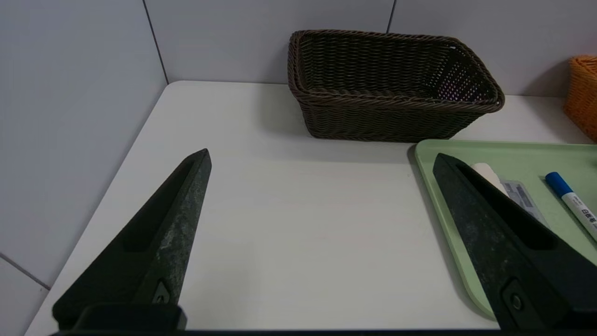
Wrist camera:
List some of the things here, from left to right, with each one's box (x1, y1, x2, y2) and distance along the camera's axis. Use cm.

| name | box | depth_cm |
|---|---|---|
| dark brown wicker basket | [288, 30, 504, 142] | 55.8 |
| green tray | [415, 140, 597, 319] | 45.5 |
| blue and white marker | [545, 172, 597, 241] | 37.0 |
| orange wicker basket | [564, 56, 597, 142] | 52.3 |

